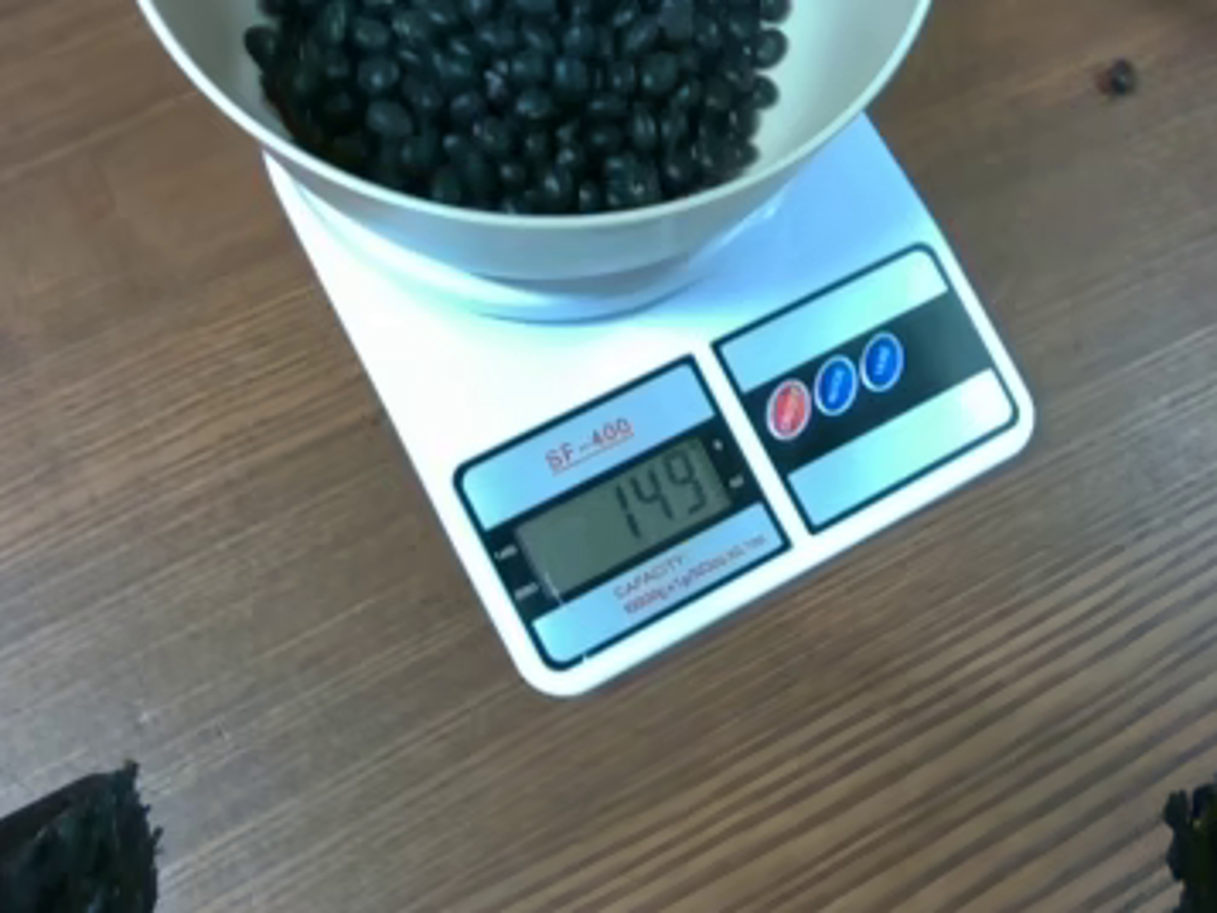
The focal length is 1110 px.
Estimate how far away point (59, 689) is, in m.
0.265
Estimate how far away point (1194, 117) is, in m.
0.348
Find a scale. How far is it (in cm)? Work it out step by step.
Position in the image: (683, 420)
Edge pixels: (402, 438), (909, 185)
Span in the image = √((909 - 402)² + (438 - 185)²) = 567 px
Real span ≈ 15.0 cm
Distance from the camera = focal length · real span / span in the image = 1110 · 15.0 / 567 = 29.4 cm
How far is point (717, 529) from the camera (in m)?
0.276
